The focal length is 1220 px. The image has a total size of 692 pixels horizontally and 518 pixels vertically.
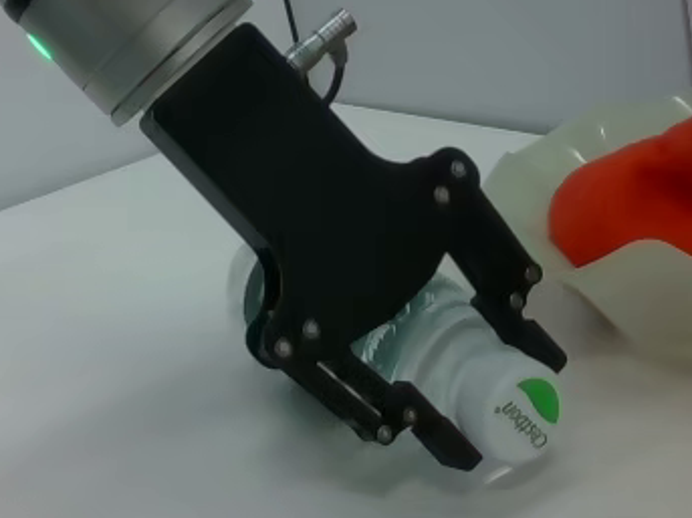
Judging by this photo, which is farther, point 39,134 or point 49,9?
point 39,134

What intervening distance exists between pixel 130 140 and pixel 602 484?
23.08 inches

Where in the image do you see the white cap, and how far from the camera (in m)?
(525,412), 0.373 m

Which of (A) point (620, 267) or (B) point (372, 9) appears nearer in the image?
(A) point (620, 267)

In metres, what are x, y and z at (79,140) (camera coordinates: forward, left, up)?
(0.880, 0.193, 0.086)

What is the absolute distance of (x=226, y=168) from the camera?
341 millimetres

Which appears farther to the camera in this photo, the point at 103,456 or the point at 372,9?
the point at 372,9

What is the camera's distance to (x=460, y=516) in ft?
1.27

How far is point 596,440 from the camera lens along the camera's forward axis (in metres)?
0.41

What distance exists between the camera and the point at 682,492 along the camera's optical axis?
374 millimetres

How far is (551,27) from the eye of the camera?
0.70 m

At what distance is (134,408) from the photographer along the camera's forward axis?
512 millimetres

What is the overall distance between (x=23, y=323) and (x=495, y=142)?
11.90 inches

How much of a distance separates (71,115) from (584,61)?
37.9 cm

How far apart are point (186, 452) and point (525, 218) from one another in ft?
0.54

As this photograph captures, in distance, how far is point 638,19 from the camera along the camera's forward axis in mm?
643

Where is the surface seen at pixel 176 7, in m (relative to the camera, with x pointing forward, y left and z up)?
(0.333, 0.047, 0.069)

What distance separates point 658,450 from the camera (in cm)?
39.8

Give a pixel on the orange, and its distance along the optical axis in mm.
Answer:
[676,194], 457 mm
